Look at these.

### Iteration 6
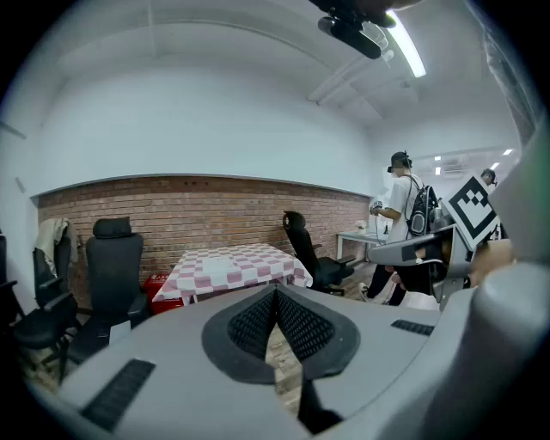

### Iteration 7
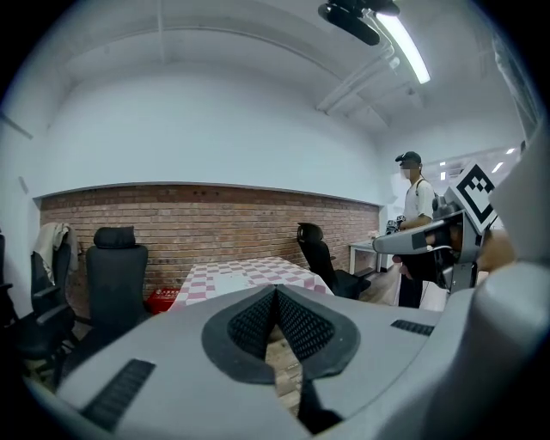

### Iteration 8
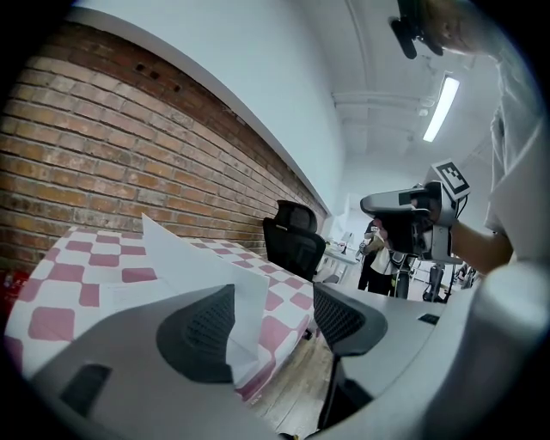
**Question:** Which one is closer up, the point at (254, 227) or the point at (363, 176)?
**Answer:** point at (254, 227)

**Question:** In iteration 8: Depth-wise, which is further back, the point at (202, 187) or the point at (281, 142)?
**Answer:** point at (281, 142)

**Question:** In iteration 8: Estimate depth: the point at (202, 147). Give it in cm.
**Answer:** 51.0

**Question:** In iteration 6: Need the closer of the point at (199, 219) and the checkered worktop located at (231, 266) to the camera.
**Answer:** checkered worktop located at (231, 266)

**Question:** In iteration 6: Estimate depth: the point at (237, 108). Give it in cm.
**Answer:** 106.3

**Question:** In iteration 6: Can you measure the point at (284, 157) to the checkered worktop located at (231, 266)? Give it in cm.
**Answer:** 120.6

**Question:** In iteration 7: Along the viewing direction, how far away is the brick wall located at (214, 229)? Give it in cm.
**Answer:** 107.8

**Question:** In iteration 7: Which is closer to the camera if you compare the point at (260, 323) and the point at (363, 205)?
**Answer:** point at (260, 323)

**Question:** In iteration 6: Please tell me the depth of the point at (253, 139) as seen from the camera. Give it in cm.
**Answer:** 116.6

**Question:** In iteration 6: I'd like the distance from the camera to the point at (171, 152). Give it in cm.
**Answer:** 84.6

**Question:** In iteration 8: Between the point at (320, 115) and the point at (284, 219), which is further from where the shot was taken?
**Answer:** point at (320, 115)

